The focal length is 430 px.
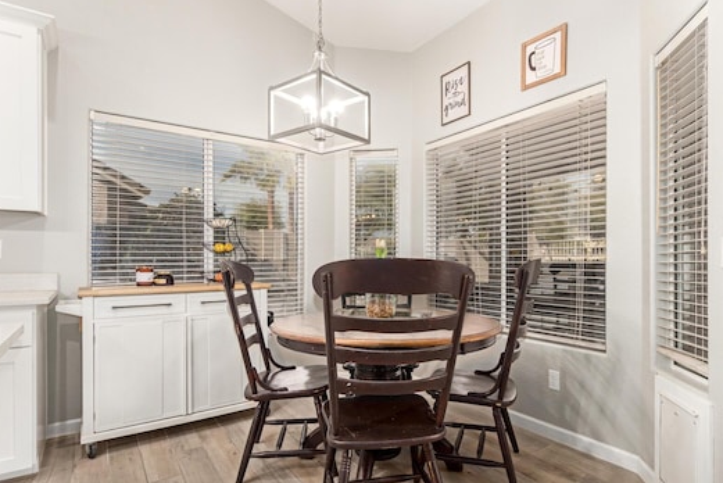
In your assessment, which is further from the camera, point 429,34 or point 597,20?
point 429,34

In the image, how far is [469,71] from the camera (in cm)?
342

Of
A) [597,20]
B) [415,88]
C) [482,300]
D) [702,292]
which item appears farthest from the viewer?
[415,88]

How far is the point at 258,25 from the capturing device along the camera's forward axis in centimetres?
371

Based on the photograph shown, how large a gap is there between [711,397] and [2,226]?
375 centimetres

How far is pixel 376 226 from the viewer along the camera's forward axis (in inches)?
158

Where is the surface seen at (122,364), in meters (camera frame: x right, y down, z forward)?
(-1.41, 0.73, 2.61)

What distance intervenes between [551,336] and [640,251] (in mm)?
826

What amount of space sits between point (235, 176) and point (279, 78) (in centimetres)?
95

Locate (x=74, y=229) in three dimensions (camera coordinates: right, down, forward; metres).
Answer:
(-1.86, -0.07, 2.91)

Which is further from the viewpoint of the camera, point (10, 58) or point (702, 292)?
point (10, 58)

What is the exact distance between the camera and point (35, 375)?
90.5 inches

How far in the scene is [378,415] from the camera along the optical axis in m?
1.72

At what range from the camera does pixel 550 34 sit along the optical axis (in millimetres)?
2743

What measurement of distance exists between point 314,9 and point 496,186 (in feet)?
7.09

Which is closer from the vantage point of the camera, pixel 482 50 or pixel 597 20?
pixel 597 20

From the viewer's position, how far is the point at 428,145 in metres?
3.83

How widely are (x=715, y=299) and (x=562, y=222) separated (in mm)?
1194

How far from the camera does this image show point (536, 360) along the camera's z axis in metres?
2.76

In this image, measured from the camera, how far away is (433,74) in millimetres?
3801

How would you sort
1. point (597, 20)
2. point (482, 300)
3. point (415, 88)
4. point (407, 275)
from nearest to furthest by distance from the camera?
point (407, 275) → point (597, 20) → point (482, 300) → point (415, 88)

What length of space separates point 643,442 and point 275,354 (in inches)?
109

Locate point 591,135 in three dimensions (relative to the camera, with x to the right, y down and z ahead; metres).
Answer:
(1.39, -0.64, 2.51)
